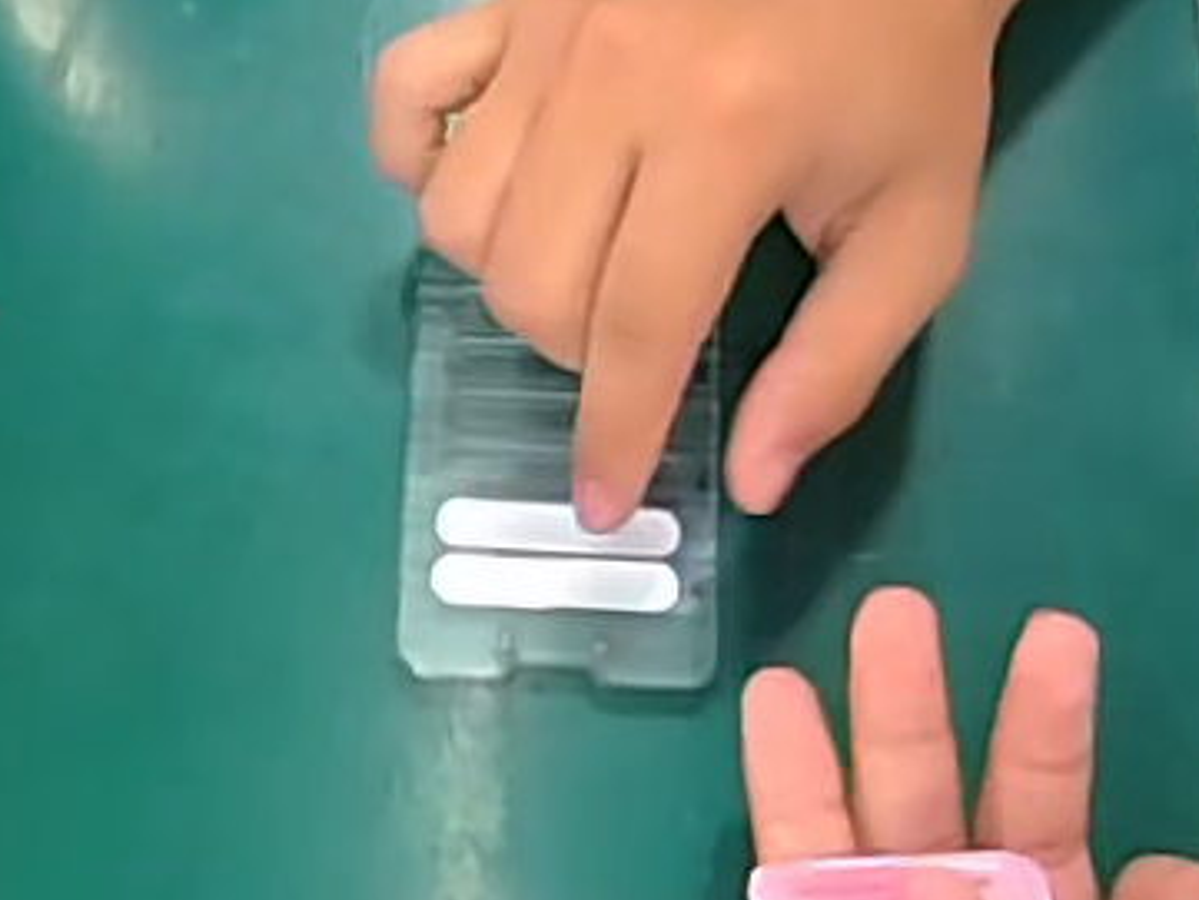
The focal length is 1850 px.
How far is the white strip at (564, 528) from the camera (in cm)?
39.8
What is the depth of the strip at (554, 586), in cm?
39.4
